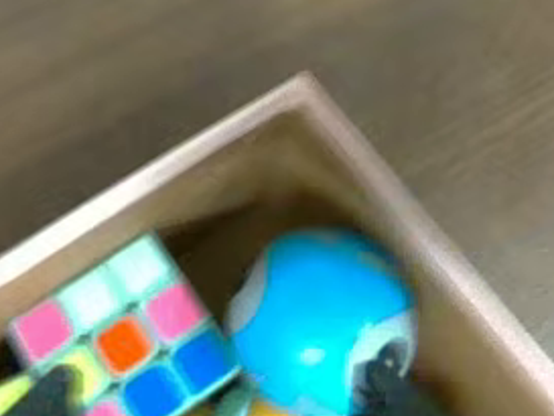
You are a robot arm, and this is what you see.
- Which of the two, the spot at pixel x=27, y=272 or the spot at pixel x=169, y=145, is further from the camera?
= spot at pixel x=169, y=145
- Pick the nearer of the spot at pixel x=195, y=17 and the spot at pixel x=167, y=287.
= spot at pixel x=167, y=287
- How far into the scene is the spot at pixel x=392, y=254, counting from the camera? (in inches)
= 8.4
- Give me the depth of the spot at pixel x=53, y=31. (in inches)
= 12.5
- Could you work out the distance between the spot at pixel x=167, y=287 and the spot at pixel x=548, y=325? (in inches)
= 6.6
